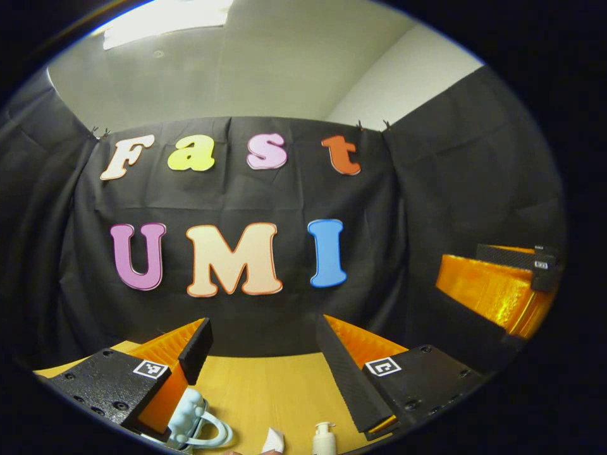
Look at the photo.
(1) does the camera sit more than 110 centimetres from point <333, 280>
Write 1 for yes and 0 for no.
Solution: 0
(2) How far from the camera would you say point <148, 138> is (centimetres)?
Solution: Depth: 75.9 centimetres.
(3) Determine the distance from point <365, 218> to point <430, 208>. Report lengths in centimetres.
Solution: approx 32.2 centimetres
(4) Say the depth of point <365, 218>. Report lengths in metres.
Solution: It's about 0.854 metres away.
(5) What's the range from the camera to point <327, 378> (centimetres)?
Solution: I'd estimate 44.5 centimetres.
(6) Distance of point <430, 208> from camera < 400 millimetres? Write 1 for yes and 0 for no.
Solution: 0
